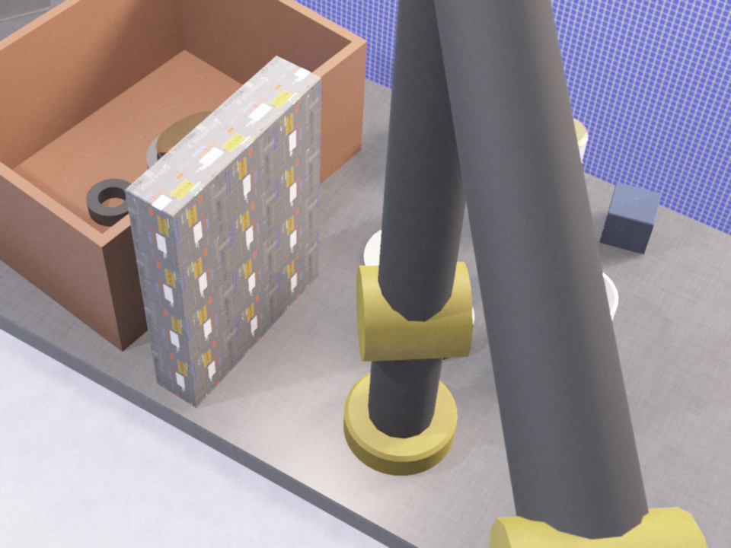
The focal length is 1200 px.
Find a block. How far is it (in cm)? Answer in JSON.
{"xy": [630, 218], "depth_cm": 134.7}
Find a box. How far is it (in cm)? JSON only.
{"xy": [229, 228], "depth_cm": 110.0}
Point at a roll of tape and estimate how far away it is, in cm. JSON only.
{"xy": [104, 194], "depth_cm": 139.0}
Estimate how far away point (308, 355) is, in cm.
127.4
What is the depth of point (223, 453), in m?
1.224
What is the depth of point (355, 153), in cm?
146.5
